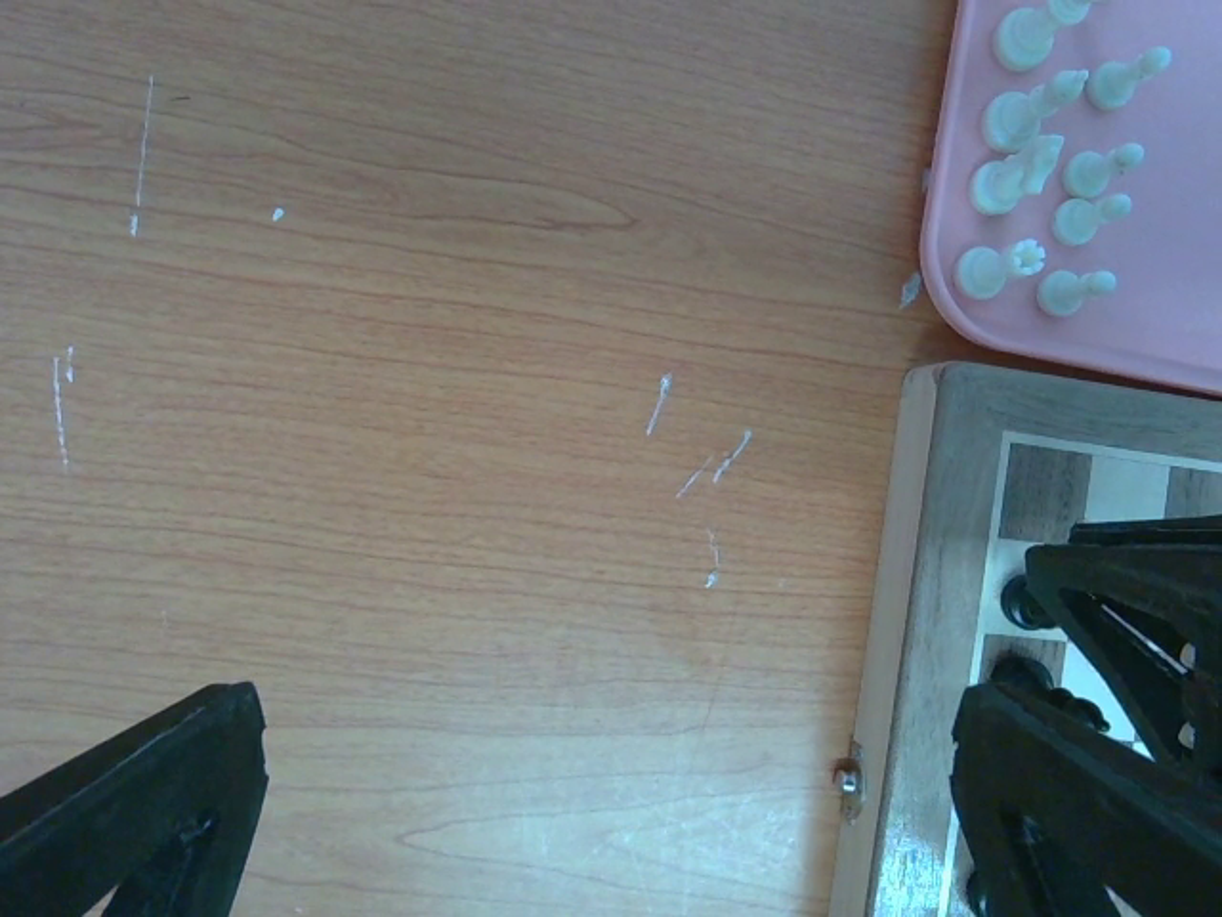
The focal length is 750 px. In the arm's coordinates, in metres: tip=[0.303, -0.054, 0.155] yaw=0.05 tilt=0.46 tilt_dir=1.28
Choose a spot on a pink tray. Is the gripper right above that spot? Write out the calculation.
Pink tray: pixel (1156, 329)
Spot straight below the gripper: (533, 571)
Gap right in the picture ~ 0.222 m
Gap up in the picture ~ 0.083 m
Picture right, in the arm's axes = (cos(yaw), sin(yaw)) = (cos(0.05), sin(0.05)) = (0.999, 0.050)
Picture up, in the arm's axes = (-sin(yaw), cos(yaw)) = (-0.050, 0.999)
Move = gap right * picture right + gap up * picture up = 0.222 * (0.999, 0.050) + 0.083 * (-0.050, 0.999) = (0.218, 0.094) m
Target = tip + move = (0.303, -0.054) + (0.218, 0.094) = (0.521, 0.040) m
Distance to move = sqrt(0.218**2 + 0.094**2) = 0.237 m
Lined up (within 0.02 m)? 0.237 >= 0.02, so no
